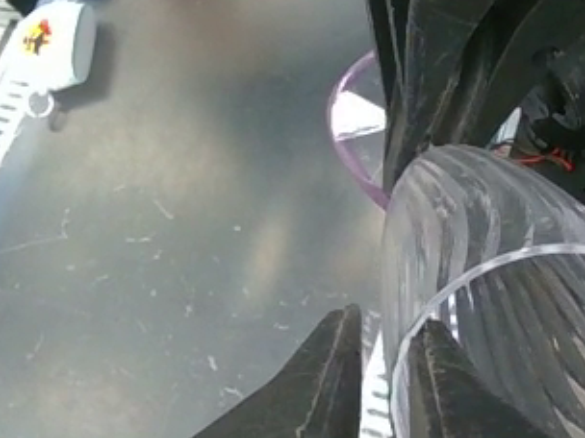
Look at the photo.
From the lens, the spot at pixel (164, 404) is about 54.9 cm away.
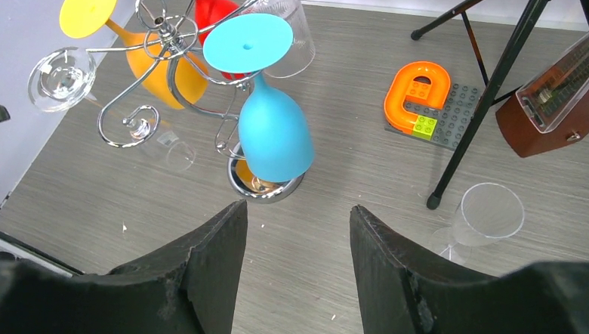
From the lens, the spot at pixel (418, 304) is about 6.0 cm away.
